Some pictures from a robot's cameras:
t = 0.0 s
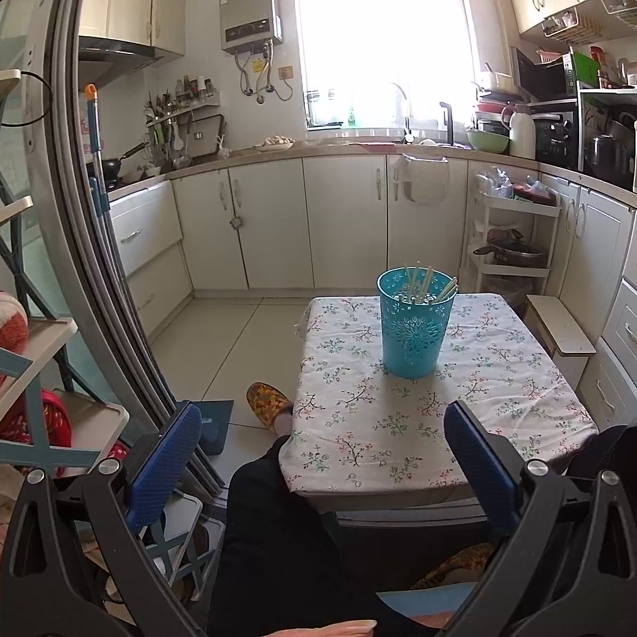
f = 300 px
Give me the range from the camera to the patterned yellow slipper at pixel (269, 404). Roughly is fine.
Its depth is about 88 centimeters.
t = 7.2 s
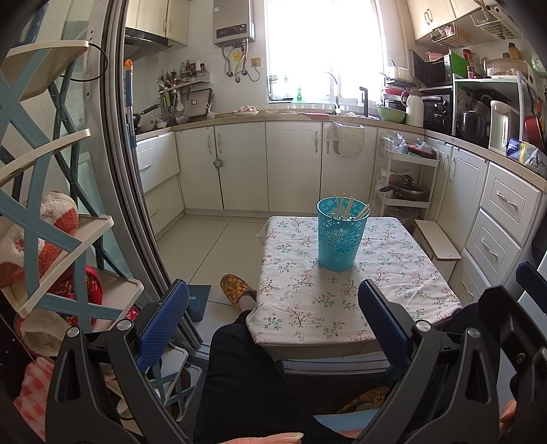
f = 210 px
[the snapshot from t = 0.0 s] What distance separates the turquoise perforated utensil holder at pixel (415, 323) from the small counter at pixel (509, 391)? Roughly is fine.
The distance is about 22 centimeters.
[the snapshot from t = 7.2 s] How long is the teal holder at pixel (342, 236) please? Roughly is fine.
I make the teal holder at pixel (342, 236) about 19 centimeters.
